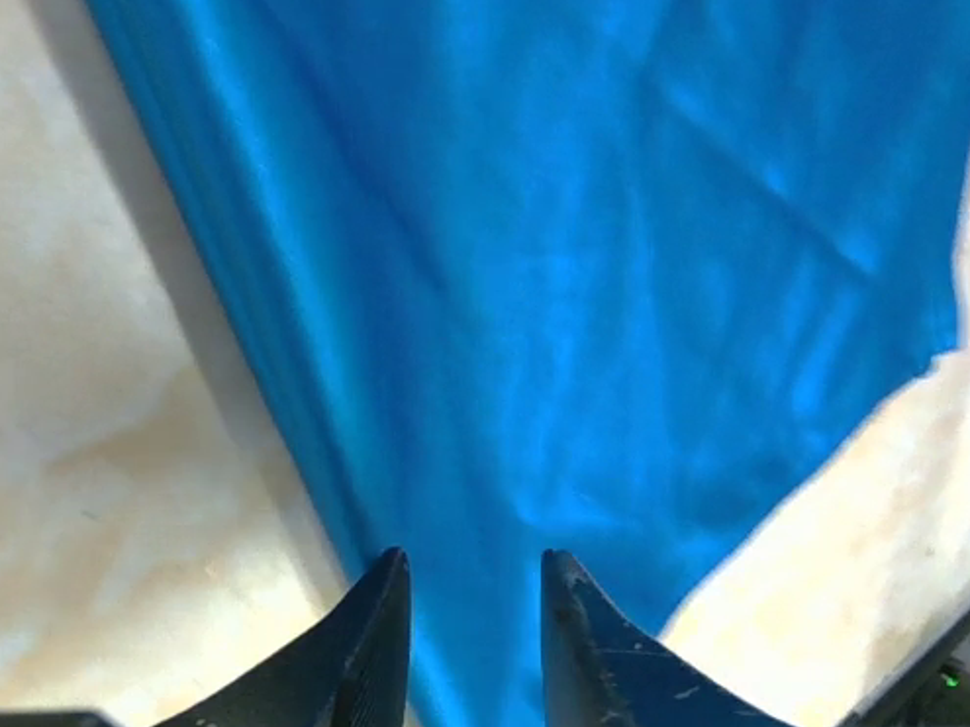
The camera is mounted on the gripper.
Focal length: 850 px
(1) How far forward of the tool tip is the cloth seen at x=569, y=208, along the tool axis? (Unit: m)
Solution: Looking down the gripper's axis, the fingertips are behind the cloth by 0.070 meters.
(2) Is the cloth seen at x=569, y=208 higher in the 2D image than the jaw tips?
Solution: Yes.
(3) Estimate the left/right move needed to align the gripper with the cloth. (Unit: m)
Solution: To be in line with the cloth, the fingertips should slide 0.019 meters to the right.
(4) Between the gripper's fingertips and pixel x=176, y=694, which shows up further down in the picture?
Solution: In the picture, pixel x=176, y=694 appears further down.
